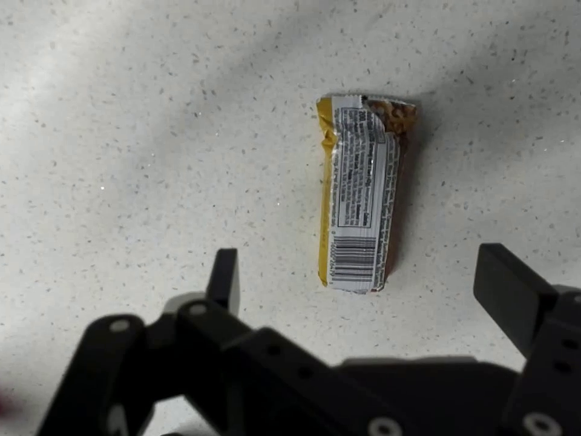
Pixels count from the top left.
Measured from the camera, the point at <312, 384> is 7.9cm away.
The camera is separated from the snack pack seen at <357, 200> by 25.1cm.
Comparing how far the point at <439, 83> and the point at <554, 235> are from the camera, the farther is the point at <554, 235>.
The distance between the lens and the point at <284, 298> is 31.2cm.
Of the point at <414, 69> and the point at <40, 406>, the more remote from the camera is the point at <40, 406>.
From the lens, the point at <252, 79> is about 24.6cm away.
